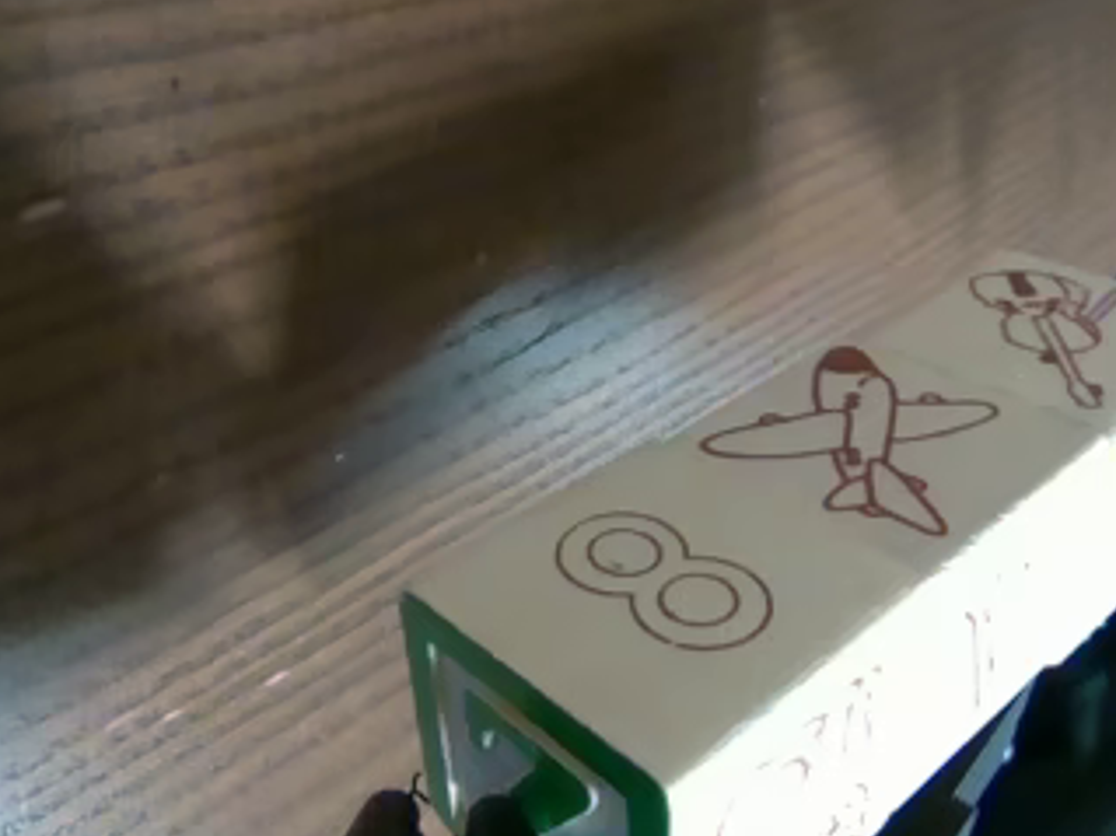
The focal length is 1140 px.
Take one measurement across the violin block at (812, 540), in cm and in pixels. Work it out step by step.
Physical size ≈ 4.0 cm
Edges: (700, 422), (982, 718)
Apparent size = √((982 − 700)² + (718 − 422)²) = 409 px
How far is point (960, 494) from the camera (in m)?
0.10
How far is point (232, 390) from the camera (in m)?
0.10
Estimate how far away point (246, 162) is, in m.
0.09
